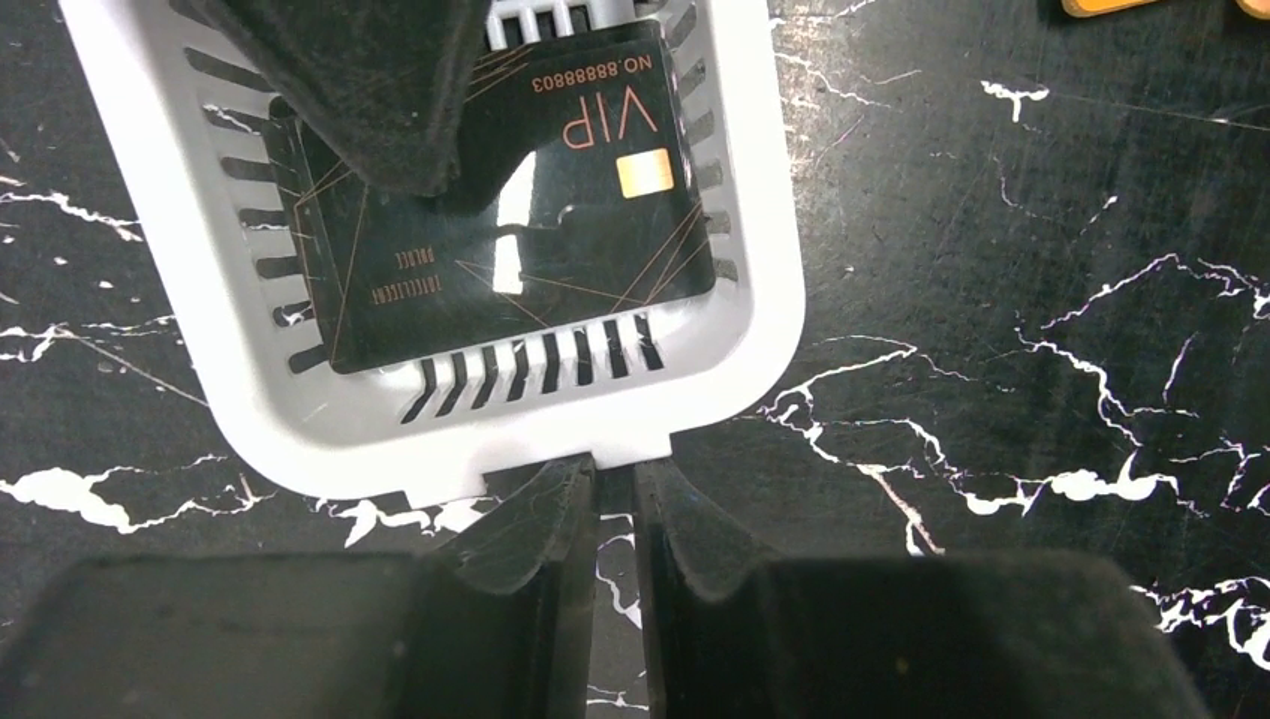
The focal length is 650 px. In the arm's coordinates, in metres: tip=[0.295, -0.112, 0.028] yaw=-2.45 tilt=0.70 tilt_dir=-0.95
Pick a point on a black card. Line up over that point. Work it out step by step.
Black card: pixel (557, 240)
Where the gripper would land: (611, 429)
Offset right in the image ≈ -0.012 m
Offset up in the image ≈ 0.045 m
Image right, in the arm's axes = (cos(yaw), sin(yaw)) = (cos(-2.45), sin(-2.45)) = (-0.770, -0.638)
Image up, in the arm's axes = (-sin(yaw), cos(yaw)) = (0.638, -0.770)
Move = offset right · image right + offset up · image up = -0.012 · (-0.770, -0.638) + 0.045 · (0.638, -0.770) = (0.038, -0.027) m
New position = tip + move = (0.295, -0.112) + (0.038, -0.027) = (0.333, -0.139) m
Distance to move = √(0.038² + (-0.027)²) = 0.047 m
Already lined up (within 0.02 m)? 0.047 ≥ 0.02, so no
